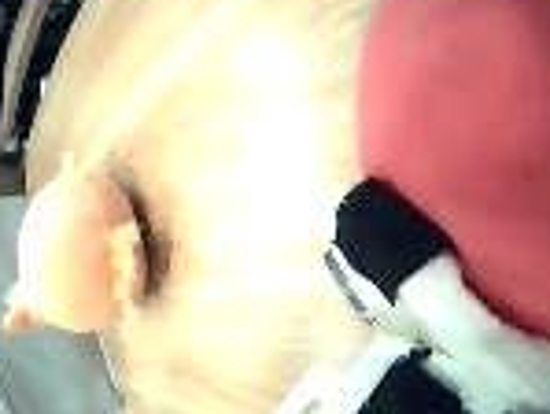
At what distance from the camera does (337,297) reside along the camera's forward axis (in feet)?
0.393

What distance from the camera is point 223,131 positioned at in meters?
0.157

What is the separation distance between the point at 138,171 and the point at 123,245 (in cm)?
7.8

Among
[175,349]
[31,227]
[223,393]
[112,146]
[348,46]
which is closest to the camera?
[348,46]

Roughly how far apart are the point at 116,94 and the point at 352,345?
0.279m

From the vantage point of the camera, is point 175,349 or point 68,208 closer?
point 68,208

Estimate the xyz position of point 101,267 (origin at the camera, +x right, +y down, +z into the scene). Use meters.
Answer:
(-0.110, 0.035, 0.154)

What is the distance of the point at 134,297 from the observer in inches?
6.98

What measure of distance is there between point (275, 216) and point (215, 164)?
0.050m

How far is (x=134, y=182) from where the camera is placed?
22.0cm

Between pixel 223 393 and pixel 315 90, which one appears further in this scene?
pixel 223 393

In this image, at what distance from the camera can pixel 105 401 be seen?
27.5 cm

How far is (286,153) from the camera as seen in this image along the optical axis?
133 millimetres

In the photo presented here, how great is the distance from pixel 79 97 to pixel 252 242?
326 mm

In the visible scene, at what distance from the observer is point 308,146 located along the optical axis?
12.7 centimetres

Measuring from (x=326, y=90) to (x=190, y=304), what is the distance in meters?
0.160

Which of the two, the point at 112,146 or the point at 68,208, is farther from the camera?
the point at 112,146

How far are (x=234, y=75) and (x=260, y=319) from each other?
13.6 cm

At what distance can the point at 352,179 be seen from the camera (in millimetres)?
115

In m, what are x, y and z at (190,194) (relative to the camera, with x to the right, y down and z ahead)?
(-0.054, -0.009, 0.176)

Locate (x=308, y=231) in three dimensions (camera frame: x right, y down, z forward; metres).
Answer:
(0.015, 0.011, 0.128)

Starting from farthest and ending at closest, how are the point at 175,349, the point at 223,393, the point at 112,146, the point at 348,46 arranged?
the point at 112,146, the point at 175,349, the point at 223,393, the point at 348,46

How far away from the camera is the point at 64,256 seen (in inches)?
5.64
